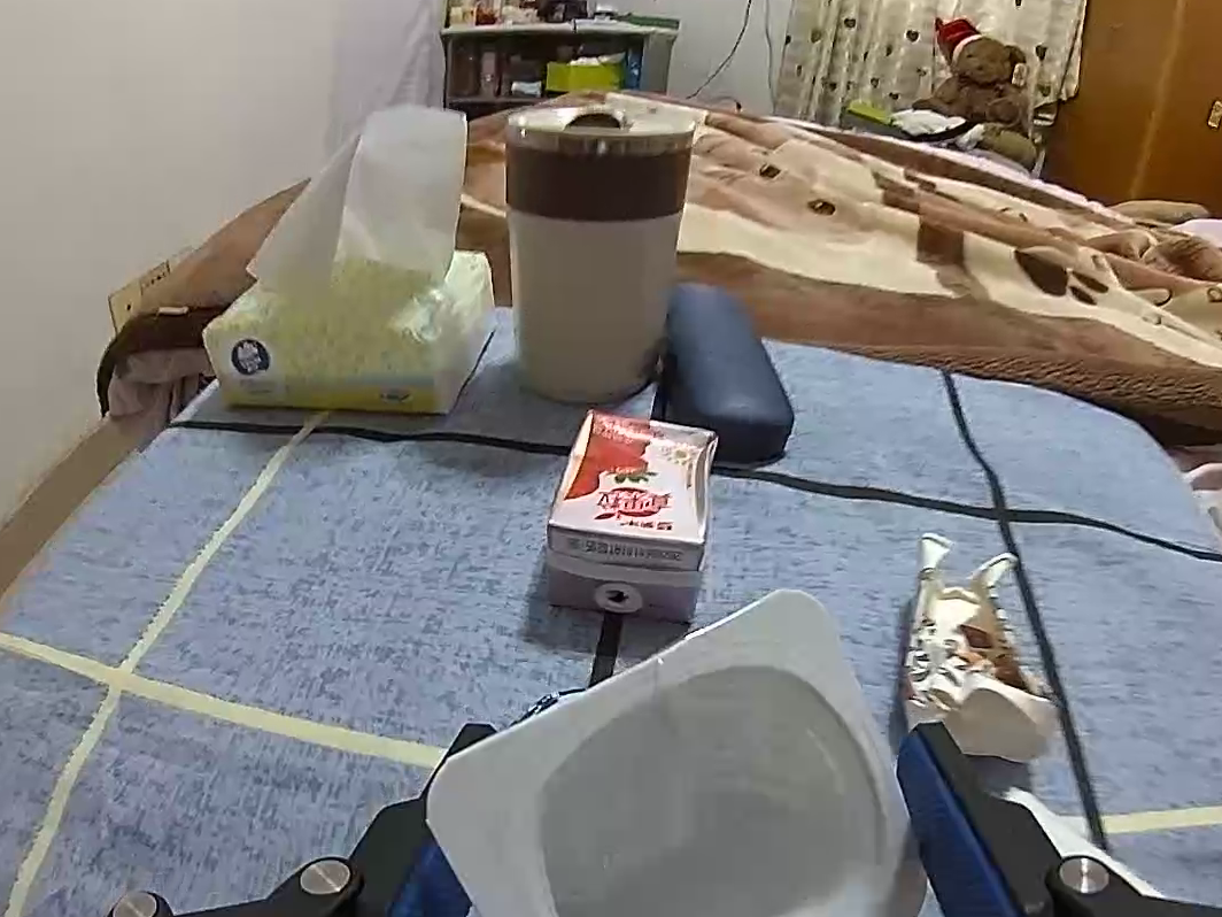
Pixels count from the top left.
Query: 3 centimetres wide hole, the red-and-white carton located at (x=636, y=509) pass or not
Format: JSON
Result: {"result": false}
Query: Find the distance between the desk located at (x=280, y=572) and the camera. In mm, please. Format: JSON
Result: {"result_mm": 228}
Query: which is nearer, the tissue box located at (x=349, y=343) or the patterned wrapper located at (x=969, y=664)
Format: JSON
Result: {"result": "patterned wrapper"}
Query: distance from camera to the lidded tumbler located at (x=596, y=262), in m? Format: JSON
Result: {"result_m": 0.288}
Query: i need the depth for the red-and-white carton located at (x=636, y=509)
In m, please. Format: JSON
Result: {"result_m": 0.227}
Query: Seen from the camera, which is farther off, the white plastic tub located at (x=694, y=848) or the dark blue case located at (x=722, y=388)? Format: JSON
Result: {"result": "dark blue case"}
